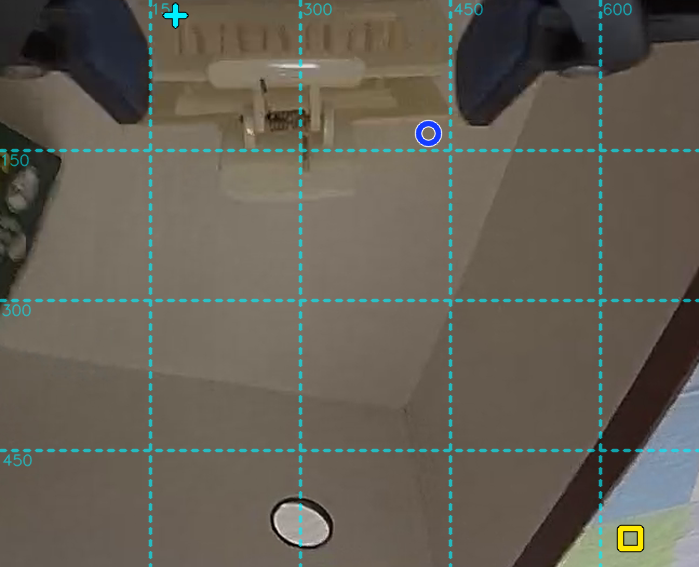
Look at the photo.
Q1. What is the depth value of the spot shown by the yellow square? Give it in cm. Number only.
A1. 37.5

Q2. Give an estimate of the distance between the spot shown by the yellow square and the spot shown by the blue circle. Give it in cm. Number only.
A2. 24.8

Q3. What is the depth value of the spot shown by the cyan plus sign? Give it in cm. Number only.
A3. 20.8

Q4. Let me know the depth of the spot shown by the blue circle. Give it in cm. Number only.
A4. 24.2

